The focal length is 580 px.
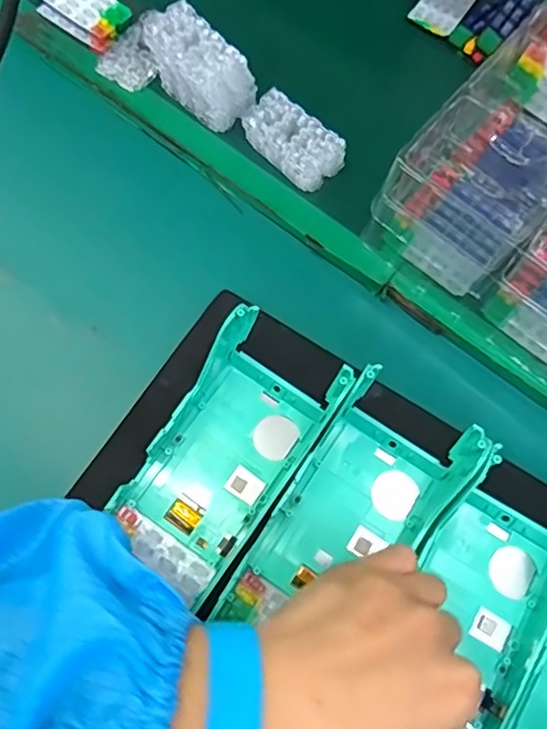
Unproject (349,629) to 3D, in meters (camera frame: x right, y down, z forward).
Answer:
(0.031, 0.109, 0.239)

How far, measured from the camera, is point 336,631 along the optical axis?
23.9 centimetres

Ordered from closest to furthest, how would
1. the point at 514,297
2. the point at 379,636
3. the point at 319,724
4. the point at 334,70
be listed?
the point at 319,724 < the point at 379,636 < the point at 514,297 < the point at 334,70

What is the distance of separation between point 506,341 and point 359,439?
0.383 ft

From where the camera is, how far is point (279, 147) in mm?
390

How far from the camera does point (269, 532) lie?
0.333m

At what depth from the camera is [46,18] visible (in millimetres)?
438

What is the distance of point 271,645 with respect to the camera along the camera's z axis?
231 millimetres

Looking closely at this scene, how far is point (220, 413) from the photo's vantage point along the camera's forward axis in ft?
1.171

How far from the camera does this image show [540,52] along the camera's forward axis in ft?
1.200

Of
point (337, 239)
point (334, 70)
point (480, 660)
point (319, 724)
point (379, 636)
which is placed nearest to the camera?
point (319, 724)

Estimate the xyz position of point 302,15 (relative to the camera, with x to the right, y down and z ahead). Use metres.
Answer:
(0.027, -0.318, 0.529)

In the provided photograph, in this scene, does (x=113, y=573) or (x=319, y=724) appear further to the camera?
(x=113, y=573)

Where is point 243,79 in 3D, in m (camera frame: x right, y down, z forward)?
(-0.020, -0.193, 0.394)

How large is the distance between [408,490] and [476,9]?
0.377 m

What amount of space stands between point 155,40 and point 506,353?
30.9cm

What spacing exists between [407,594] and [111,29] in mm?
424

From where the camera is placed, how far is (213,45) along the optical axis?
1.251 feet

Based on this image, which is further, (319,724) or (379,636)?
(379,636)

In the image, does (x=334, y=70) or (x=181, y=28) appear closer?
(x=181, y=28)

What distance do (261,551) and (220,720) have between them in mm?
122

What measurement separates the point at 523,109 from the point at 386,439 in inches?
9.41

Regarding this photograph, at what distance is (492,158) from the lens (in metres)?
0.379
